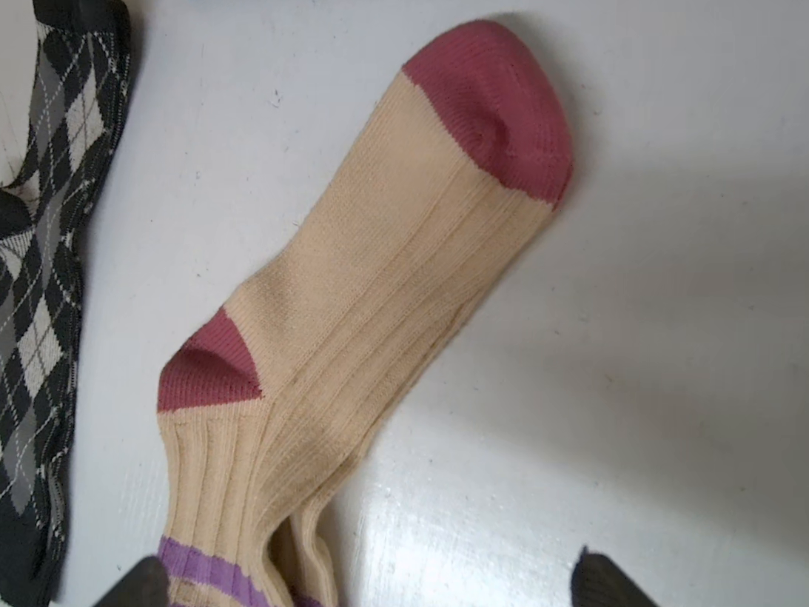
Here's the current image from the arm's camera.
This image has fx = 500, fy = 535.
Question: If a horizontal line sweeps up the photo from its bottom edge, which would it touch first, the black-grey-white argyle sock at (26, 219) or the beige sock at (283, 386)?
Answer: the beige sock

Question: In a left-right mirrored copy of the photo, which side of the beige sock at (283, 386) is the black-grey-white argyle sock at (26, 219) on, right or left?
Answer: right

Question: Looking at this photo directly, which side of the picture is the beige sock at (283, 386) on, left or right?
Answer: left

